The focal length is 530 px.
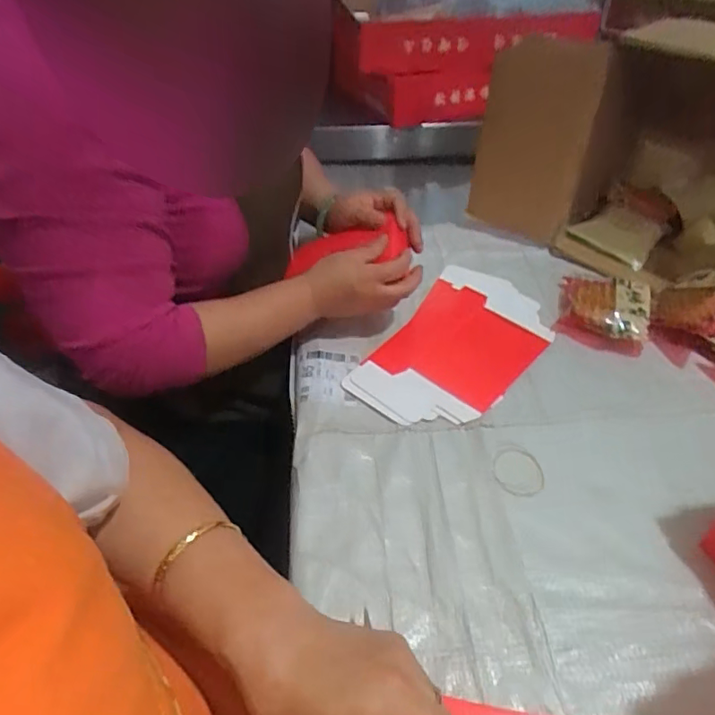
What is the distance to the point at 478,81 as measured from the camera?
1059mm

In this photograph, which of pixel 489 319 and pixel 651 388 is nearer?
pixel 651 388

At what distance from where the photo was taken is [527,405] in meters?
0.571

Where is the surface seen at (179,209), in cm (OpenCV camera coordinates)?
(-15.7, -13.1, 46.8)

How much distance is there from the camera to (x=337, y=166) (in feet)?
3.750

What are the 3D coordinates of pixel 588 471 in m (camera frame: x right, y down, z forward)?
(0.224, 0.111, 0.517)

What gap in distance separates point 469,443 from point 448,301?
226 mm

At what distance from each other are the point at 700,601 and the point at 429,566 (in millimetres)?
214

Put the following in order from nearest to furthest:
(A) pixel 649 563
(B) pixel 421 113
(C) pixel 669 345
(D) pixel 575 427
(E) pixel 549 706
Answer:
(E) pixel 549 706 → (A) pixel 649 563 → (D) pixel 575 427 → (C) pixel 669 345 → (B) pixel 421 113

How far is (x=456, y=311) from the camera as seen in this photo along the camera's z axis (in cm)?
68.3

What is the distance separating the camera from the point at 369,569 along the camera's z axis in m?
0.452

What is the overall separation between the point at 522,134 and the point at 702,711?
3.095ft

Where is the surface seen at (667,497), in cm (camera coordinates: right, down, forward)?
(29.0, 13.1, 49.6)

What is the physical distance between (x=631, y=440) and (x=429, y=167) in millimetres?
836

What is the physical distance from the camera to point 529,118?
983mm

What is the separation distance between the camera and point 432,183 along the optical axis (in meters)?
1.238

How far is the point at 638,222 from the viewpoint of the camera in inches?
30.38

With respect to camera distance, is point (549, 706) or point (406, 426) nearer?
point (549, 706)

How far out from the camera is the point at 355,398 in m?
0.584

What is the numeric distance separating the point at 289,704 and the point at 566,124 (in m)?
1.063

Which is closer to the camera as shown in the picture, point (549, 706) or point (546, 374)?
point (549, 706)

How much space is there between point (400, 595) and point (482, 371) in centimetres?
31.0

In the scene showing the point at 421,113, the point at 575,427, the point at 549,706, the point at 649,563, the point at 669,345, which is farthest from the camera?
the point at 421,113
